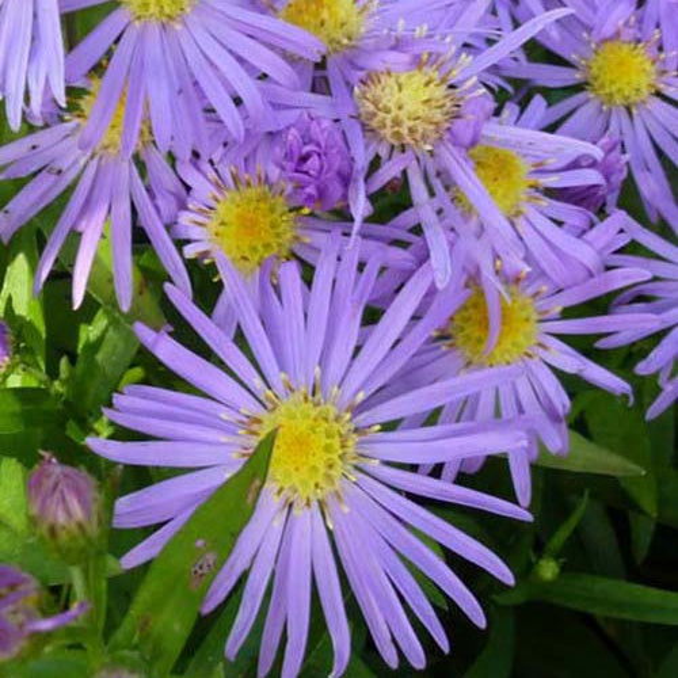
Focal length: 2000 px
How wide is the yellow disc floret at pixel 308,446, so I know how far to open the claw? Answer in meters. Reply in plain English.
To grasp the yellow disc floret at pixel 308,446, the gripper must open about 0.011 metres.
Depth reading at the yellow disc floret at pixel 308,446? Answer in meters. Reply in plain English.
The yellow disc floret at pixel 308,446 sits 0.195 metres from the camera.
